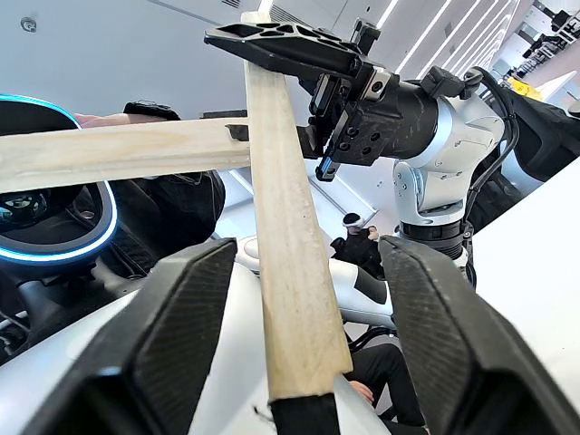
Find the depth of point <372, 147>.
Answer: 0.187 meters.
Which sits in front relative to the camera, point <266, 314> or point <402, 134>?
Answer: Point <266, 314>.
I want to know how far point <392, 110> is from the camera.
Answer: 0.174 meters.
